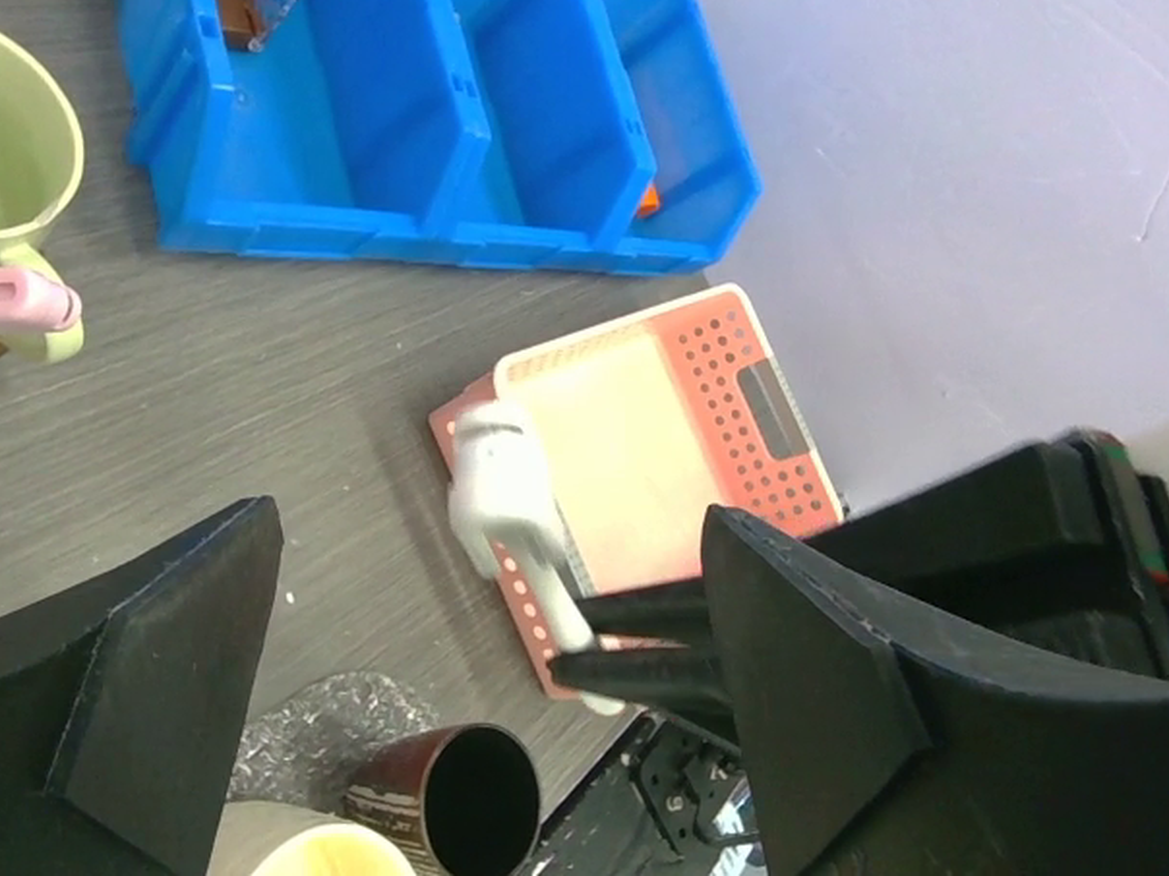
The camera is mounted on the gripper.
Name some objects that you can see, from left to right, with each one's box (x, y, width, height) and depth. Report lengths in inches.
1. clear plastic packaging: [228, 671, 211, 143], 16.1 in
2. dark brown cup: [343, 725, 197, 151], 15.7 in
3. pink plastic basket: [430, 286, 412, 412], 26.0 in

